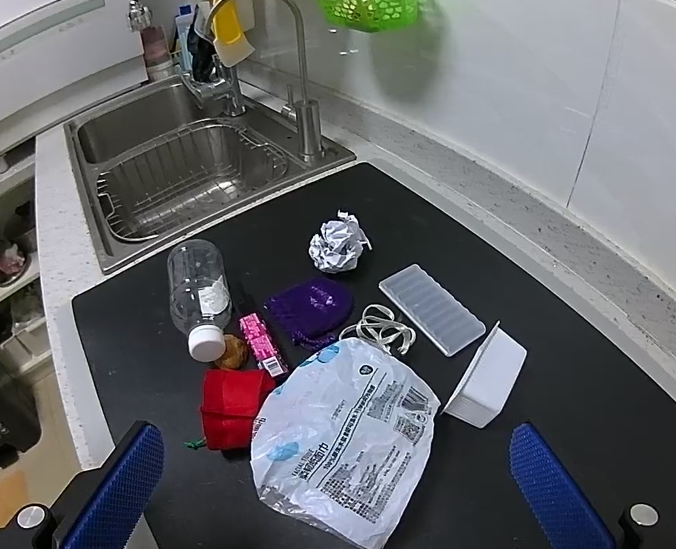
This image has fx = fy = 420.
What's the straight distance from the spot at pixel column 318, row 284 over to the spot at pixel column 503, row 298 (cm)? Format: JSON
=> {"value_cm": 19.4}
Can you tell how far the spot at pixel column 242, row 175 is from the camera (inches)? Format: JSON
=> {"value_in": 30.7}
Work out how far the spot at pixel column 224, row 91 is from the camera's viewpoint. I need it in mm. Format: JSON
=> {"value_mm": 745}
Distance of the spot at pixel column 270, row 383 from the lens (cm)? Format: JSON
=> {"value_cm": 31.9}
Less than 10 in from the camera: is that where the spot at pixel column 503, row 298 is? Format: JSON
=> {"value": false}
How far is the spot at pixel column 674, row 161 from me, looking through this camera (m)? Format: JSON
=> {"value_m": 0.282}
